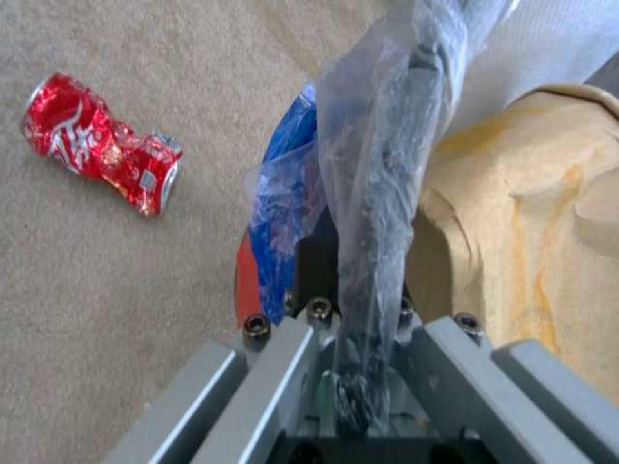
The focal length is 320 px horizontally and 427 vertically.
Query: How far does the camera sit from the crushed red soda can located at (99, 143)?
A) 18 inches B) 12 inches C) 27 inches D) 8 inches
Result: B)
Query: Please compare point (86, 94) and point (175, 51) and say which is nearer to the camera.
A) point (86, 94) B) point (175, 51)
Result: A)
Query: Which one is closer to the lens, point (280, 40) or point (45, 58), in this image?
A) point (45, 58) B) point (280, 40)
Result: A)
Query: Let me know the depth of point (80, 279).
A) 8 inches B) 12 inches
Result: B)
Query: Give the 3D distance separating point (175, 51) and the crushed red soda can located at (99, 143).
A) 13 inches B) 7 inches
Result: B)
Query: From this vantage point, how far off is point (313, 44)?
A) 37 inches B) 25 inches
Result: B)
